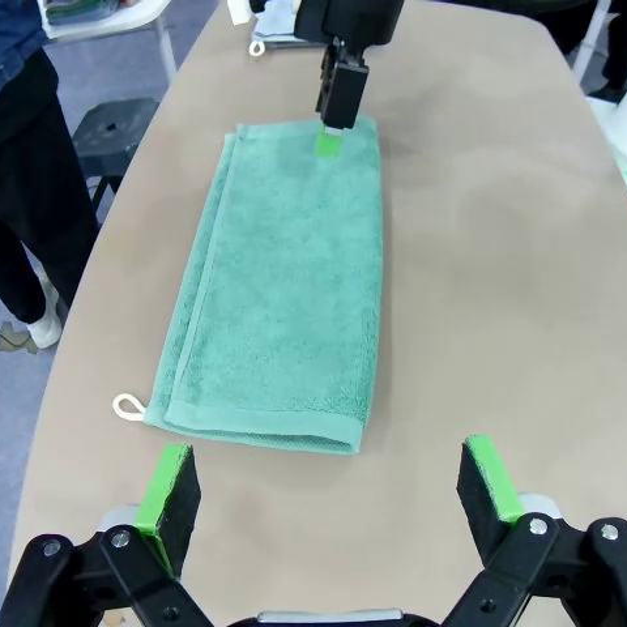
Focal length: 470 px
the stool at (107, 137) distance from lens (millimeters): 1215
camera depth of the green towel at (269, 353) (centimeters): 38
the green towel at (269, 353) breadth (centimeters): 18
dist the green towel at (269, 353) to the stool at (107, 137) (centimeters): 117
